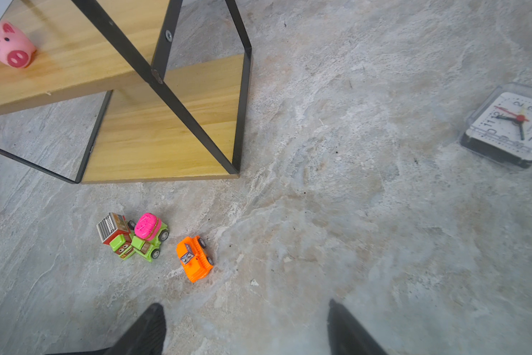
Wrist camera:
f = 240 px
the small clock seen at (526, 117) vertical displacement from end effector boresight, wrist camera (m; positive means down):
-0.036
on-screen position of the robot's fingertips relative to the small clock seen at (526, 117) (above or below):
below
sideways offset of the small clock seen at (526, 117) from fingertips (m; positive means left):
-0.247
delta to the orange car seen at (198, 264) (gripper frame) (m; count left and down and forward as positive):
[+0.049, +0.111, +0.136]
